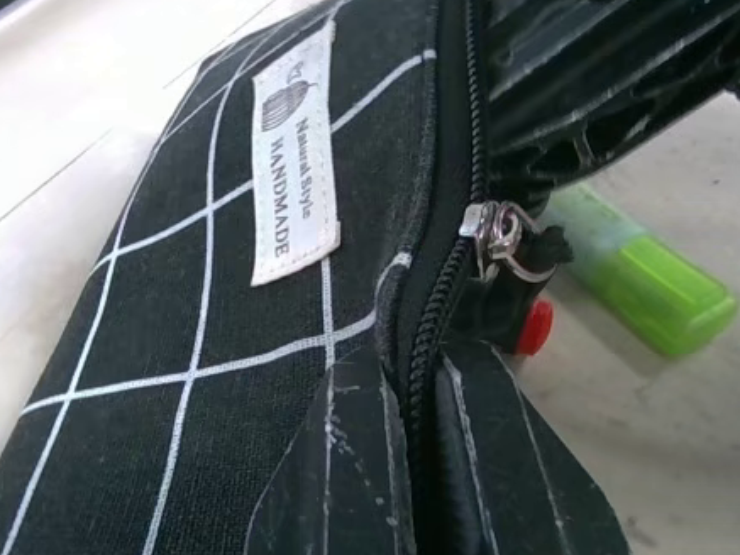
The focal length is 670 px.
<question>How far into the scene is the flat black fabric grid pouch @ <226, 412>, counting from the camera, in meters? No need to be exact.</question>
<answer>0.12 meters</answer>
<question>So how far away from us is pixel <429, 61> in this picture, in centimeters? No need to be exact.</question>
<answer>12 centimeters</answer>
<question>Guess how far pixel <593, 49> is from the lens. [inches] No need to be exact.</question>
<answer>4 inches</answer>
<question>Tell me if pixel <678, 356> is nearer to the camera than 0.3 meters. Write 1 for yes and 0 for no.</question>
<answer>1</answer>
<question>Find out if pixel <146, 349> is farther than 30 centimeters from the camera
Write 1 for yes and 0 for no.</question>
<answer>0</answer>
